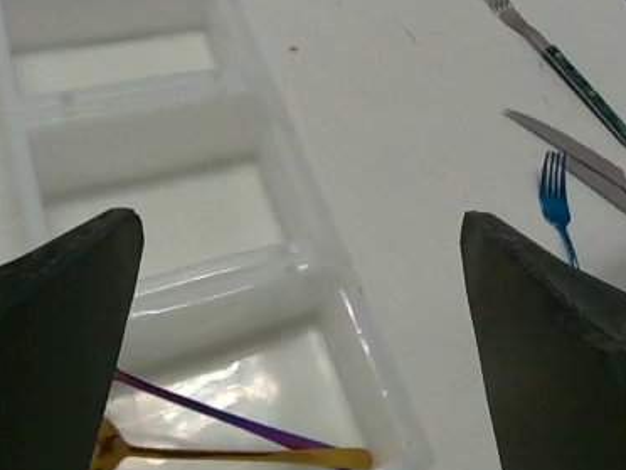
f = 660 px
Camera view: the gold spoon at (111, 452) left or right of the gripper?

left

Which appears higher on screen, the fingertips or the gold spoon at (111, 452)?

the fingertips

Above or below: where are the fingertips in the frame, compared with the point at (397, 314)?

above

